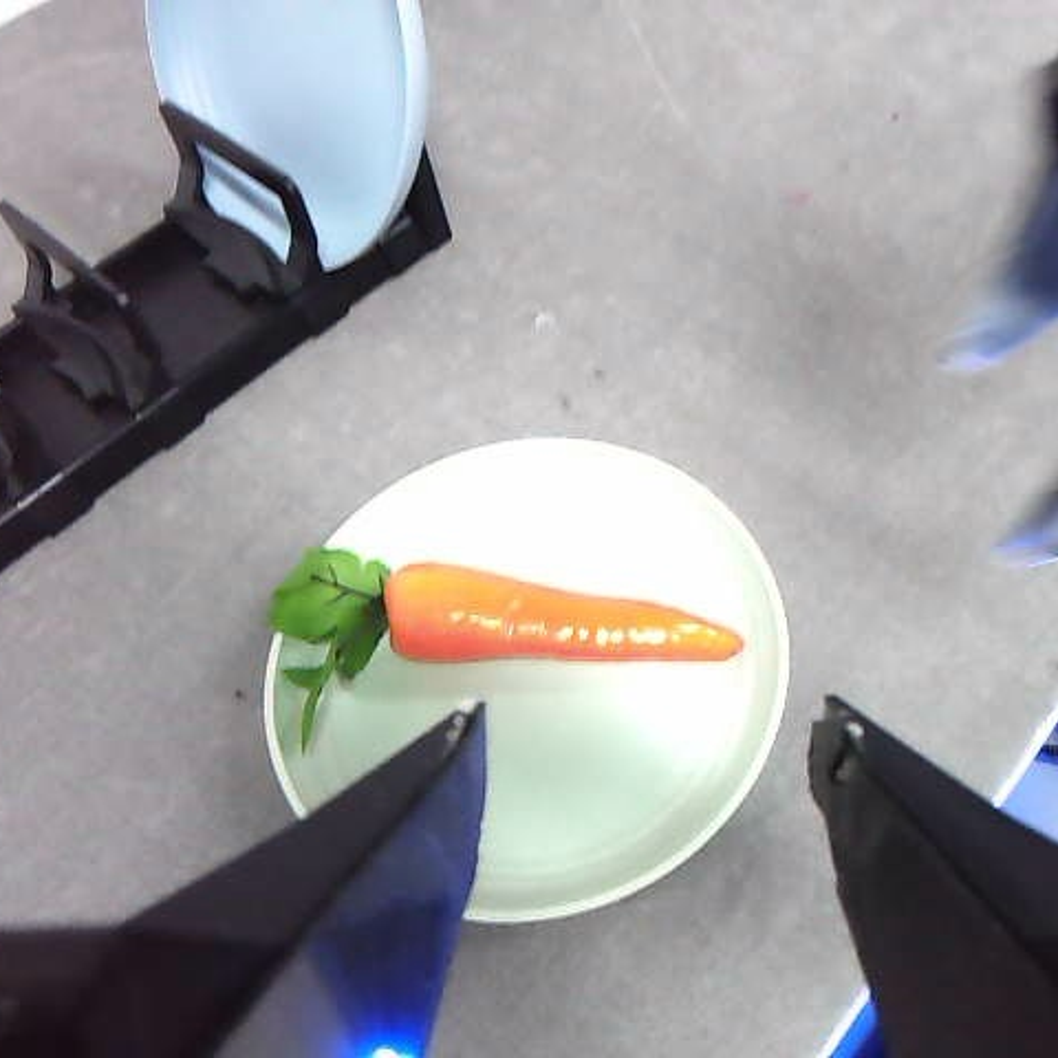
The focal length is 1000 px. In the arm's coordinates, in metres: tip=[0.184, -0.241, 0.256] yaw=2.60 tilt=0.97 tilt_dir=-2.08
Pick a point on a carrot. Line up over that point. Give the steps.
Carrot: at (448, 611)
Spot straight below the gripper: (699, 1040)
Error right in the image ≈ -0.093 m
Error up in the image ≈ 0.146 m
Image right, in the arm's axes = (cos(yaw), sin(yaw)) = (cos(2.60), sin(2.60)) = (-0.857, 0.516)
Image up, in the arm's axes = (-sin(yaw), cos(yaw)) = (-0.516, -0.857)
Move = error right × image right + error up × image up = -0.093 × (-0.857, 0.516) + 0.146 × (-0.516, -0.857) = (0.004, -0.173) m
Target = tip + move = (0.184, -0.241) + (0.004, -0.173) = (0.188, -0.414) m
Distance to move = √(0.004² + (-0.173)²) = 0.173 m
Lined up to begin with (within 0.02 m)? 0.173 ≥ 0.02, so no
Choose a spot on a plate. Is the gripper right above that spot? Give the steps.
Plate: at (624, 761)
Spot straight below the gripper: (699, 1040)
Error right in the image ≈ -0.025 m
Error up in the image ≈ 0.094 m
Image right, in the arm's axes = (cos(yaw), sin(yaw)) = (cos(2.60), sin(2.60)) = (-0.857, 0.516)
Image up, in the arm's axes = (-sin(yaw), cos(yaw)) = (-0.516, -0.857)
Move = error right × image right + error up × image up = -0.025 × (-0.857, 0.516) + 0.094 × (-0.516, -0.857) = (-0.027, -0.093) m
Target = tip + move = (0.184, -0.241) + (-0.027, -0.093) = (0.157, -0.334) m
Distance to move = √((-0.027)² + (-0.093)²) = 0.097 m
Lined up (within 0.02 m)? 0.097 ≥ 0.02, so no
